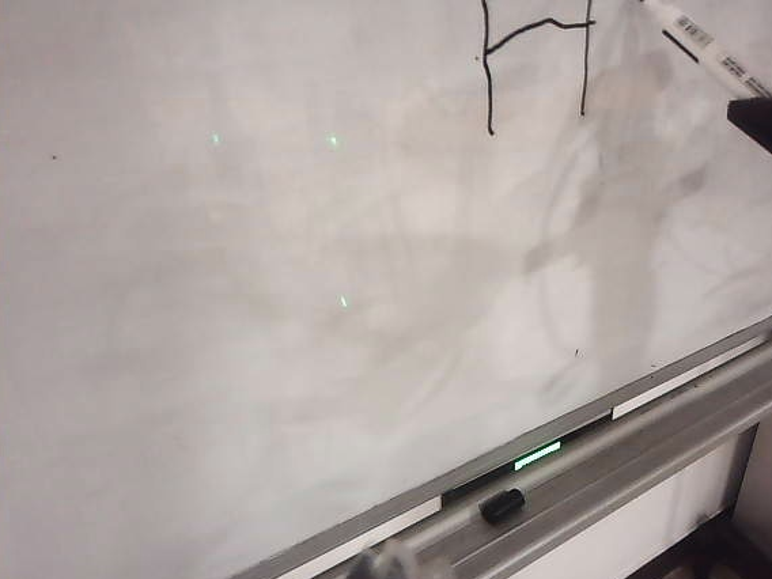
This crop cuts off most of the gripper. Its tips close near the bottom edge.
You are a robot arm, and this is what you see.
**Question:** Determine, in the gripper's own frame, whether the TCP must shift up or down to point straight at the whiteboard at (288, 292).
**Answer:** down

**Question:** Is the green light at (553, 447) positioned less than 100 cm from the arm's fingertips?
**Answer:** yes

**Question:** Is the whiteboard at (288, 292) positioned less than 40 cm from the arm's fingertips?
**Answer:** yes

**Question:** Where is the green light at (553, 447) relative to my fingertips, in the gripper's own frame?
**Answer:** right: 10.7 cm, down: 26.1 cm, forward: 34.2 cm

